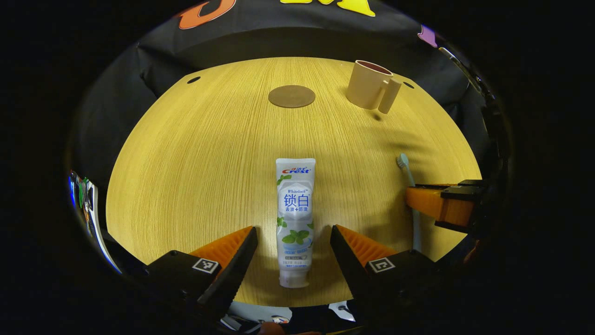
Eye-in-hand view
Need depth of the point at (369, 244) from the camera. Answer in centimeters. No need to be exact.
~10 cm
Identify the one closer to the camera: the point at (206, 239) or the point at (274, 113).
The point at (206, 239)
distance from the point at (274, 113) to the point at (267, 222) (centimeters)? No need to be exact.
~20 cm
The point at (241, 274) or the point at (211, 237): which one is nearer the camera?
The point at (241, 274)
